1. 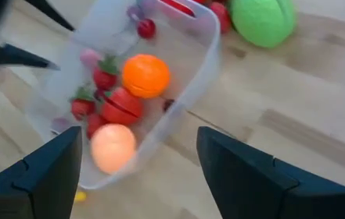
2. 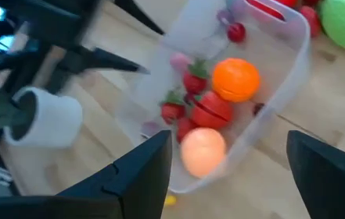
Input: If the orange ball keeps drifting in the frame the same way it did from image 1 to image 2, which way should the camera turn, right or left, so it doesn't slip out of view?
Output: right
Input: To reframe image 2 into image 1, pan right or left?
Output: right
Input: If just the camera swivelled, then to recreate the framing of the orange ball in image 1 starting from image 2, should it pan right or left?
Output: right
